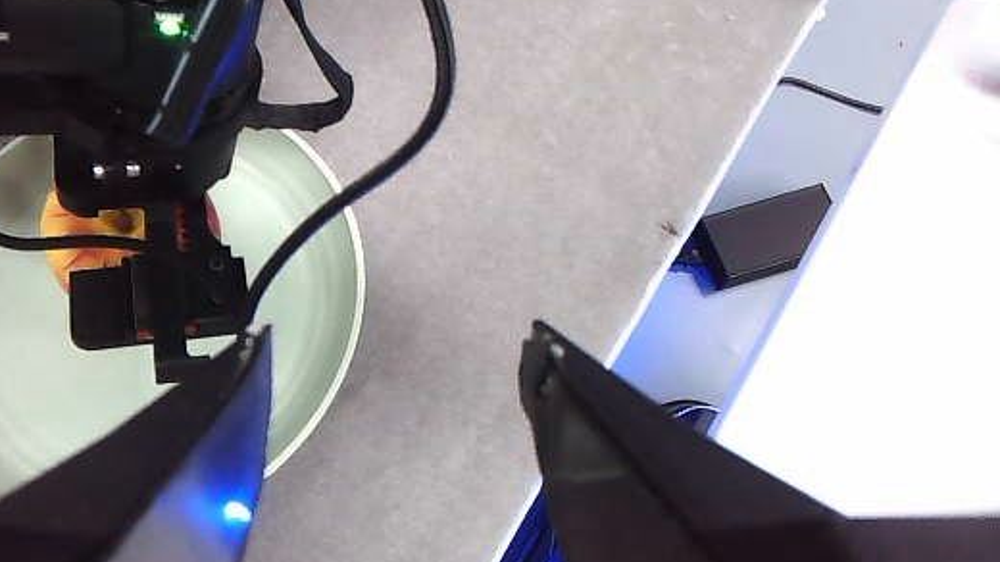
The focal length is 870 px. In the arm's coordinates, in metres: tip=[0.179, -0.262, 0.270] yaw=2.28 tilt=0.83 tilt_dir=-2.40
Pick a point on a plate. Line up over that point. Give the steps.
Plate: at (318, 270)
Spot straight below the gripper: (430, 526)
Gap right in the picture ≈ -0.050 m
Gap up in the picture ≈ 0.112 m
Picture right, in the arm's axes = (cos(yaw), sin(yaw)) = (cos(2.28), sin(2.28)) = (-0.651, 0.759)
Picture up, in the arm's axes = (-sin(yaw), cos(yaw)) = (-0.759, -0.651)
Move = gap right * picture right + gap up * picture up = -0.050 * (-0.651, 0.759) + 0.112 * (-0.759, -0.651) = (-0.052, -0.111) m
Target = tip + move = (0.179, -0.262) + (-0.052, -0.111) = (0.127, -0.373) m
Distance to move = sqrt((-0.052)^2 + (-0.111)^2) = 0.123 m
Lined up already (within 0.02 m)? 0.123 >= 0.02, so no
